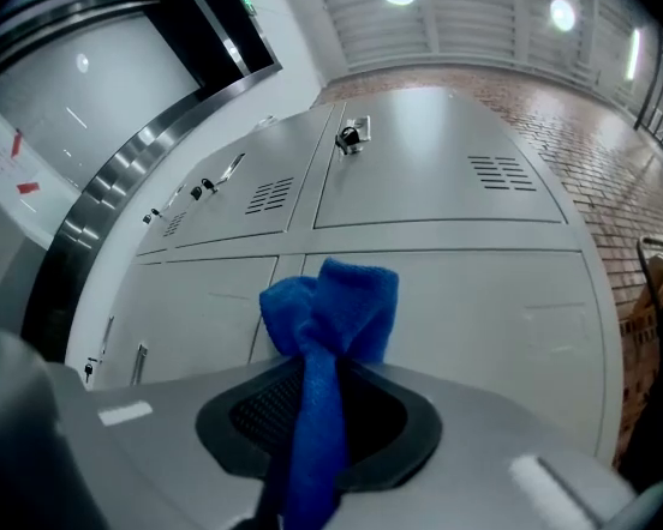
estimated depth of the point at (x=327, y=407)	8.4 cm
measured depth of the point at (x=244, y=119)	81.0 cm
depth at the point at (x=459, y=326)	10.3 cm
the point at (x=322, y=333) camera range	9.9 cm
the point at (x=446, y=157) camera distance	17.7 cm
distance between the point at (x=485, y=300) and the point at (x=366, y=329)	8.7 cm
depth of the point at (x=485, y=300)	10.4 cm
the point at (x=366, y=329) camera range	10.2 cm
